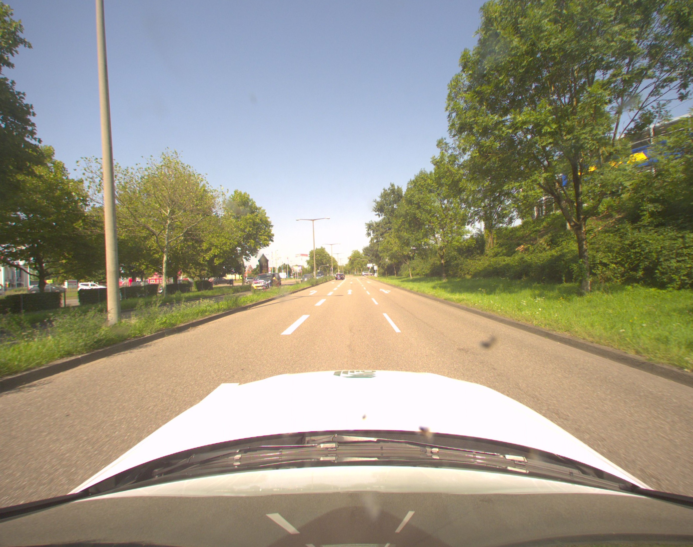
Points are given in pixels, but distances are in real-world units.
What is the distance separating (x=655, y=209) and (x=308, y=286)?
83.9 ft

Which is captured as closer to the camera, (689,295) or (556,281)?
(689,295)

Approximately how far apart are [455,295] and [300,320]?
8442 millimetres

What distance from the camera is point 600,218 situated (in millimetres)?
18861

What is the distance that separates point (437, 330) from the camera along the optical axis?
6.70 meters

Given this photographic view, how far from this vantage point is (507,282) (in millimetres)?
16879

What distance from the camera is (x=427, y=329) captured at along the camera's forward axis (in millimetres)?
6739

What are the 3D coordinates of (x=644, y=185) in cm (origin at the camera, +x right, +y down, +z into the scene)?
(765, -223, 677)

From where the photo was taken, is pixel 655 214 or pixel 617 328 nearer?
pixel 617 328

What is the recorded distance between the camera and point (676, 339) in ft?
13.4

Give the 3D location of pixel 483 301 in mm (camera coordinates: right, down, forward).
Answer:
(5221, 1165, 10249)

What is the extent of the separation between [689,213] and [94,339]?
1962cm

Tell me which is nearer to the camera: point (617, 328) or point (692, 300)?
point (617, 328)

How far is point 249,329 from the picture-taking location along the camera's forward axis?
7.32 meters

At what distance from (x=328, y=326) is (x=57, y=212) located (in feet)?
82.9

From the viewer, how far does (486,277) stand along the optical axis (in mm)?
21820

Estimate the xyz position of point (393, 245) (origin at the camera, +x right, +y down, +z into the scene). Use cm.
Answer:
(596, -367, 3683)

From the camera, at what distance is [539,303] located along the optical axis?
8.90 m

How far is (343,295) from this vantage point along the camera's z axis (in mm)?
17858

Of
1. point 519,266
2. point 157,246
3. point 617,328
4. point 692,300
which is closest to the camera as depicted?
point 617,328

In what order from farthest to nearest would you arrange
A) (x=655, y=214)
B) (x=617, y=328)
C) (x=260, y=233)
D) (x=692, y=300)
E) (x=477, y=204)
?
(x=260, y=233) > (x=655, y=214) > (x=477, y=204) > (x=692, y=300) > (x=617, y=328)

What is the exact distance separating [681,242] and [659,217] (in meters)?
4.61

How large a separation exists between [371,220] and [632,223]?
157ft
